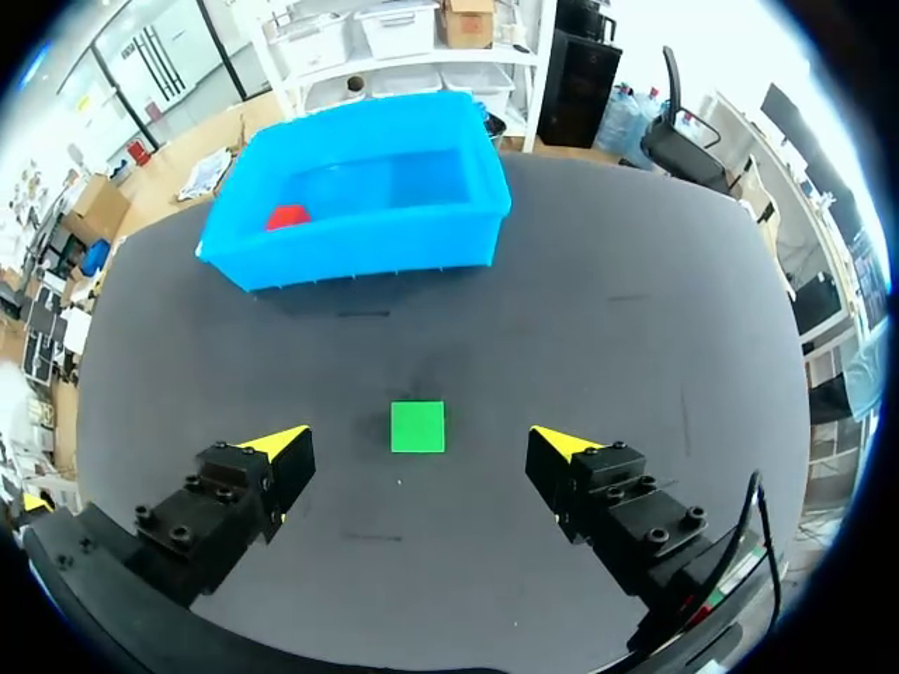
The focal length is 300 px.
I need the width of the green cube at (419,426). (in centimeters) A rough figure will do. 3
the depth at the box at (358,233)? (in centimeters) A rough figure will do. 17
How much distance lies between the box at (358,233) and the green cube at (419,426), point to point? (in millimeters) 120
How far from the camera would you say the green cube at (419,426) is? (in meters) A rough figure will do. 0.16
